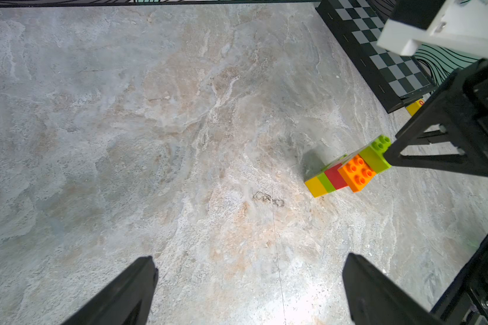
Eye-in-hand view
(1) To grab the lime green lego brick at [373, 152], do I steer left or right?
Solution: right
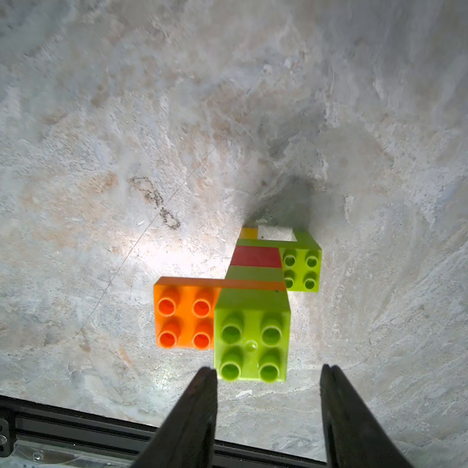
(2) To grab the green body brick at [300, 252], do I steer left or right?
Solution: right
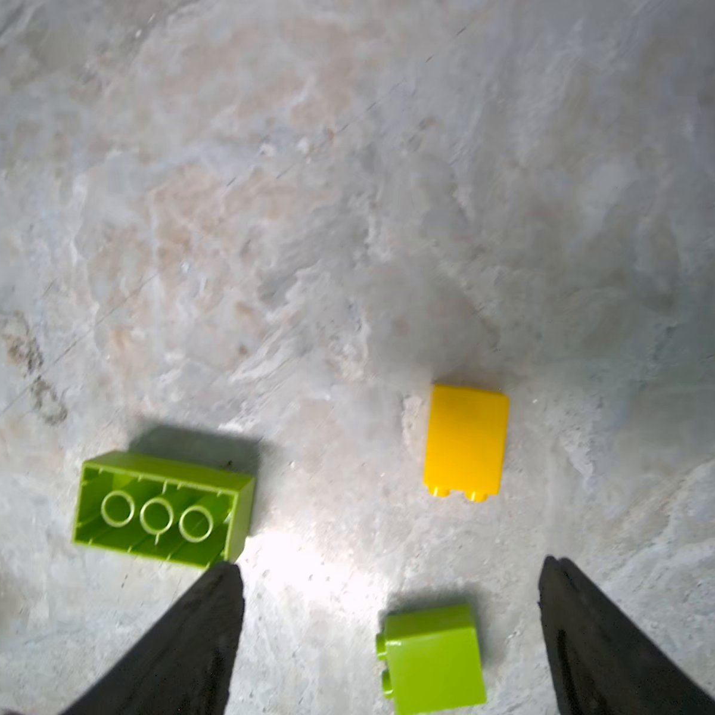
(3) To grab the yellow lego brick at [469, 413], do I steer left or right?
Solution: right
